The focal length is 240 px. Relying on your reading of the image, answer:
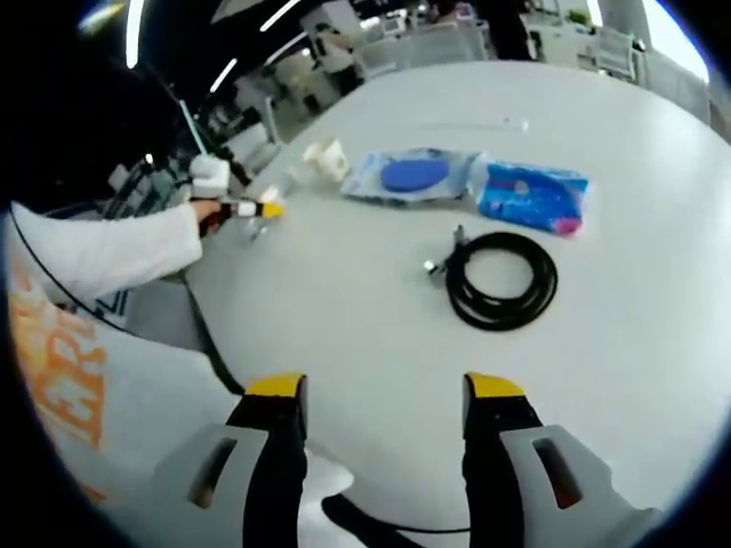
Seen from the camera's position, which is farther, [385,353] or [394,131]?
[394,131]

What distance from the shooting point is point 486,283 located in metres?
0.220

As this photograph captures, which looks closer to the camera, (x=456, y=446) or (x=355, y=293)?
(x=456, y=446)

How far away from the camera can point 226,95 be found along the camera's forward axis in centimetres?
315.7

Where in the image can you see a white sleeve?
(103, 251)

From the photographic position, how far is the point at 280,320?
30.2 centimetres

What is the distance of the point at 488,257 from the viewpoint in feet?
0.764

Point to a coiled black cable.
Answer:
[500,281]

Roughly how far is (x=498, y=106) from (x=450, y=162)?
0.246m

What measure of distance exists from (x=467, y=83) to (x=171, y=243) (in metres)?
0.786

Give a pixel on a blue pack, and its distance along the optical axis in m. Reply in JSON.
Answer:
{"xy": [535, 196], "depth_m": 0.231}

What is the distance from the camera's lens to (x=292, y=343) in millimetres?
274

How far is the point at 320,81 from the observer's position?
3.310 m

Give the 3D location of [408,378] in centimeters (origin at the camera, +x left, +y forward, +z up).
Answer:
(-2.6, 20.2, -10.1)

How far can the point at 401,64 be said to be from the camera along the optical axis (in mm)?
839

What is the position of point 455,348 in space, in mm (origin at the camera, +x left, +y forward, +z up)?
(-67, 200, -72)

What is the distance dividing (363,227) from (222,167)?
0.910 ft

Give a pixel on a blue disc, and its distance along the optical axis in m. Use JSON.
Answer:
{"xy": [414, 175], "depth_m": 0.332}

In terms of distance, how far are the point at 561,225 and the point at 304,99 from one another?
4.940 meters

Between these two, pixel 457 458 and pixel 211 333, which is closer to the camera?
pixel 457 458

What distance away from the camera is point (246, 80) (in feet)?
10.224
